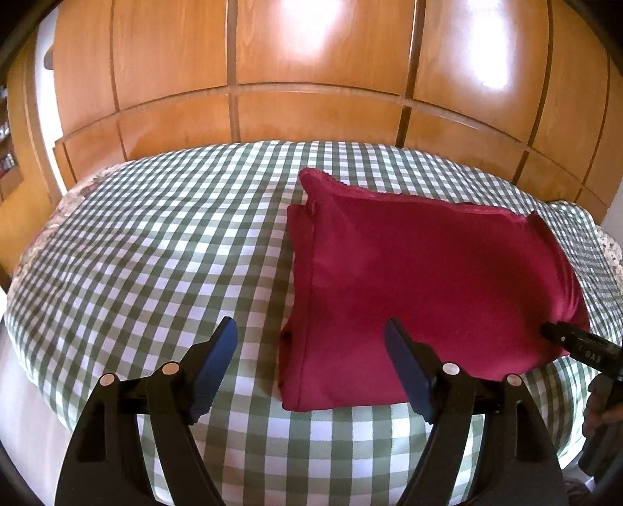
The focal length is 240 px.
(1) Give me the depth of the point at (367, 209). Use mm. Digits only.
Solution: 253
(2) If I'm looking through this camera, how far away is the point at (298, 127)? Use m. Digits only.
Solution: 0.485
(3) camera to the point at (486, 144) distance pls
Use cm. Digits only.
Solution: 44.2
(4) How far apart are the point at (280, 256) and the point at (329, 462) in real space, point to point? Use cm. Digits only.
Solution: 19.5
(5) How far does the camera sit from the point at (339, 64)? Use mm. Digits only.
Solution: 372
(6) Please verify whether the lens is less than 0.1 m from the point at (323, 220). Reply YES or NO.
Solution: NO
